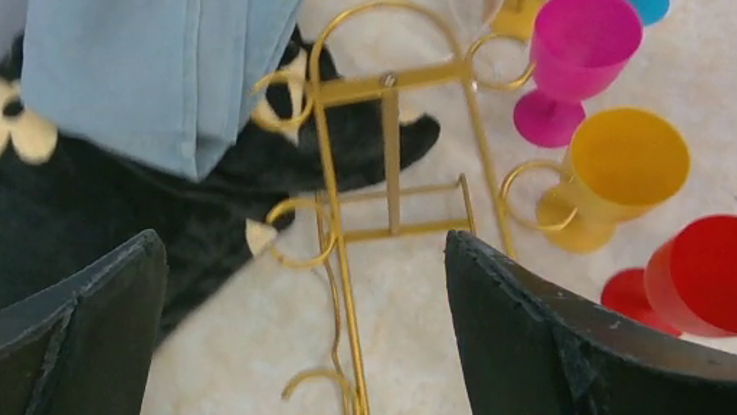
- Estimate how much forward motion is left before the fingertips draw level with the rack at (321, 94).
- 141 mm
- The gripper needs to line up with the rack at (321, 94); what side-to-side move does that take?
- right 8 mm
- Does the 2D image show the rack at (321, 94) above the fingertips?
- yes
